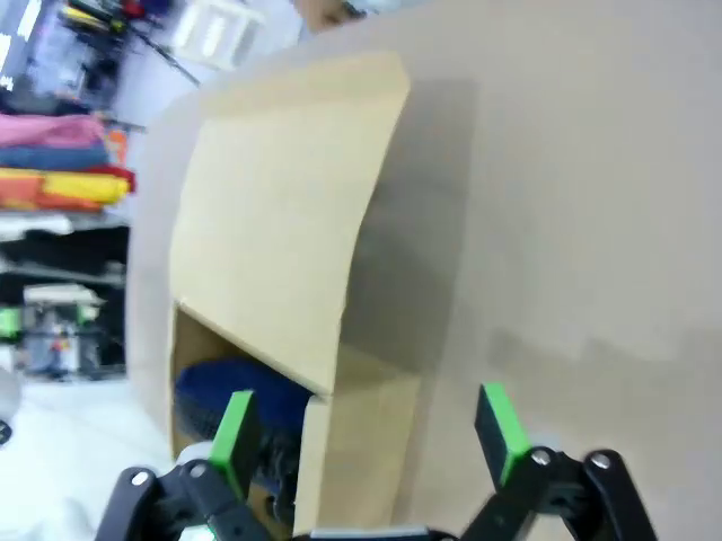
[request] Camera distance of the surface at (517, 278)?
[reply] 9.2 inches
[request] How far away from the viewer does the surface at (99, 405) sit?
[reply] 55.7 inches
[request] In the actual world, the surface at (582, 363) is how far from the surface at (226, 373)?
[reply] 12.0 inches
